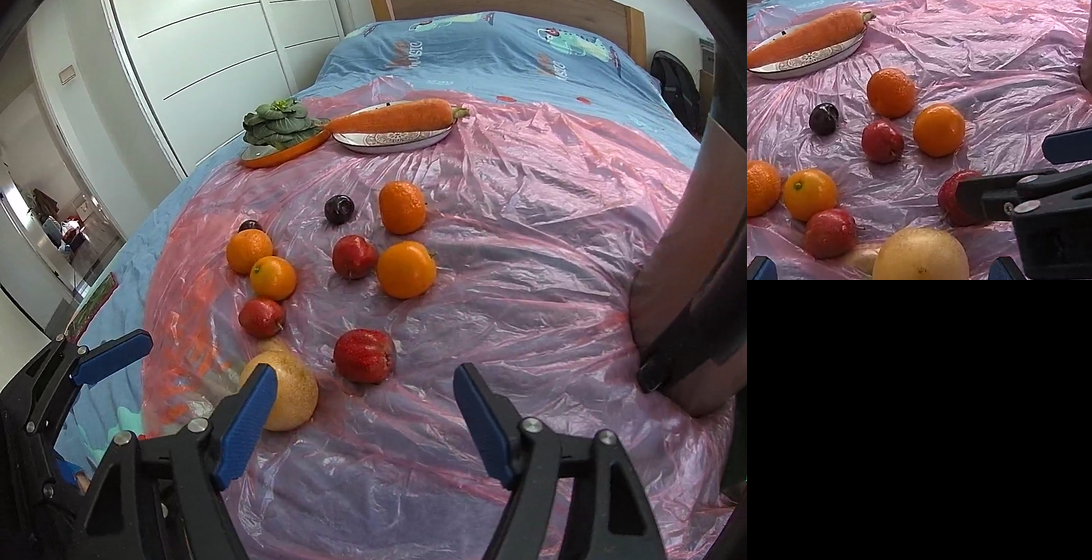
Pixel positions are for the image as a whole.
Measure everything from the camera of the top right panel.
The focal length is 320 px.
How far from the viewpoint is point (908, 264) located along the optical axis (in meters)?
0.143

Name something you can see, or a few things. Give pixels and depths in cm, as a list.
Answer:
- large yellow grapefruit (921,274): 14.0 cm

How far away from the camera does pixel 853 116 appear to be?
293 millimetres

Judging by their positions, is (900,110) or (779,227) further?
(900,110)

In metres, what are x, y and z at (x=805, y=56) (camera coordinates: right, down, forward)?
(-0.157, -0.121, 0.419)

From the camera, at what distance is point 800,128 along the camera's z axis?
286 mm

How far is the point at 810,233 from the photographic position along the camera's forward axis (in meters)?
0.177

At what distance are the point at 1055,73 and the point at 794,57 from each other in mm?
336

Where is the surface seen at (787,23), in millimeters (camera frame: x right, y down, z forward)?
(-248, -233, 553)

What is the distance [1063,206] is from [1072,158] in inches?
4.50

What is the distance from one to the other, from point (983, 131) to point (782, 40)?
309 mm

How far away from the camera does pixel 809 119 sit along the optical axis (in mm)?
280

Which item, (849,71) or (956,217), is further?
(849,71)

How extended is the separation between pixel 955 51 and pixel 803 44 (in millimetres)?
211

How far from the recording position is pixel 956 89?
0.301m

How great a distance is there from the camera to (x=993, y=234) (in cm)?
17.8

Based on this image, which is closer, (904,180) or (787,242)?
(787,242)

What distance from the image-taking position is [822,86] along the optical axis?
0.338 meters
